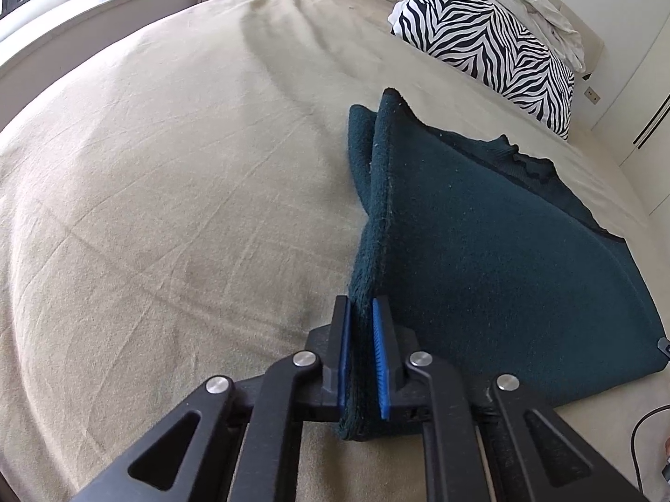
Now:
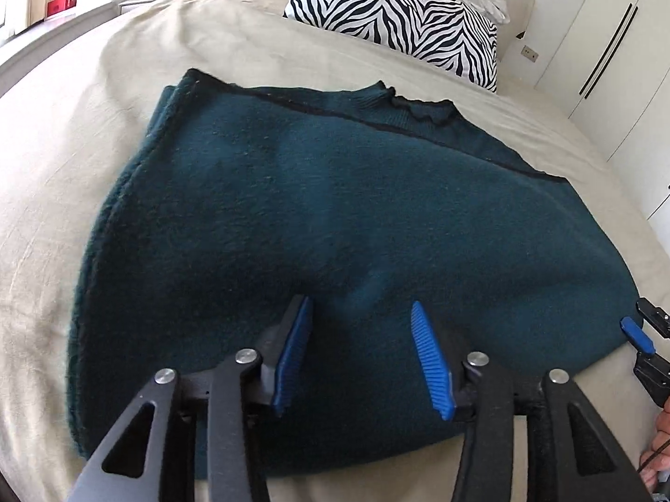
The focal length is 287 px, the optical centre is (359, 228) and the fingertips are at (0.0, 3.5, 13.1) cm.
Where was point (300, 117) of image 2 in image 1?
[467, 161]
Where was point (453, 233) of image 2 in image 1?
[567, 273]
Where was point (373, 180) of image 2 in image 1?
[526, 225]
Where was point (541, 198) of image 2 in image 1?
[606, 254]
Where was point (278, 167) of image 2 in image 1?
[473, 201]
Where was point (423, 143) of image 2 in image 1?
[539, 199]
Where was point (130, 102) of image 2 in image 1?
[309, 106]
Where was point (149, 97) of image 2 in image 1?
[325, 106]
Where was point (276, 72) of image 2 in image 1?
[423, 107]
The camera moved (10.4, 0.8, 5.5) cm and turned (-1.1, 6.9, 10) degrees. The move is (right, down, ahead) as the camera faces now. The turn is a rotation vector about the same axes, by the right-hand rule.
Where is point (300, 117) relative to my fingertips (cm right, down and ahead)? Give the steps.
Match in image 1: (467, 161)
Lens distortion: too large to triangulate
Depth ~ 20.0 cm
Right of the camera ~ -4.4 cm
Down from the camera ~ -8.3 cm
From the fingertips = (right, down, depth) - fingertips = (-4.4, -8.3, 20.0) - (0.0, 3.5, 13.1) = (-4.4, -11.8, 6.9) cm
Would the fingertips close on that exact spot? no
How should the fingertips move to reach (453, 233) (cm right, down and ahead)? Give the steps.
Match in image 1: (567, 273)
Lens distortion: too large to triangulate
Depth ~ 17.2 cm
Right of the camera ~ 5.9 cm
Down from the camera ~ 0.3 cm
From the fingertips = (right, down, depth) - fingertips = (5.9, 0.3, 17.2) - (0.0, 3.5, 13.1) = (5.9, -3.2, 4.1) cm
Would the fingertips close on that exact spot? no
